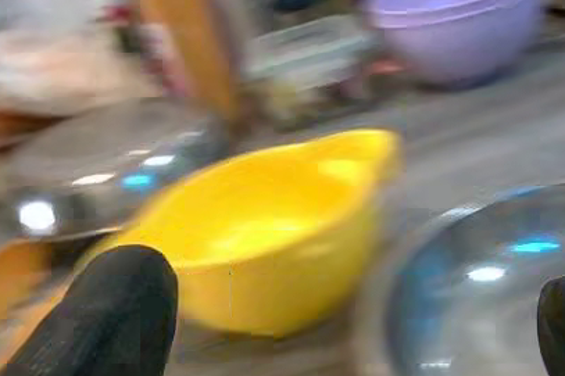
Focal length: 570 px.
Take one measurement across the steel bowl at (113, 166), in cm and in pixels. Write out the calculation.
True size ≈ 14.6 cm
Endpoints: (12, 206), (221, 125)
Size in pixels = √((221 − 12)² + (206 − 125)²) = 224 px
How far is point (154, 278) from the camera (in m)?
0.09
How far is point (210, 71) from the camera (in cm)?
45.0
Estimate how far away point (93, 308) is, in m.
0.07
